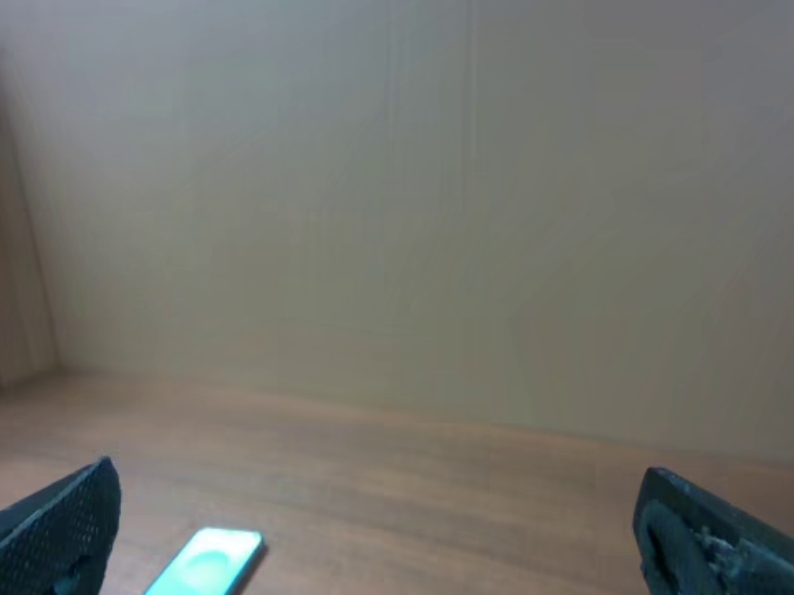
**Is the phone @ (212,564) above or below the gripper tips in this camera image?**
In the camera image, the phone @ (212,564) is below the gripper tips.

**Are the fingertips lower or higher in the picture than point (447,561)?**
The fingertips are higher in the picture.

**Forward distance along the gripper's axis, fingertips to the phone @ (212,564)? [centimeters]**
Roughly 24.6 cm ahead of the tips.

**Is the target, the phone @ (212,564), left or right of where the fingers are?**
Left!

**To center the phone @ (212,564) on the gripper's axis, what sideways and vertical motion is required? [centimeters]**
It's 14.3 cm left and 32.6 cm down in the gripper's frame.

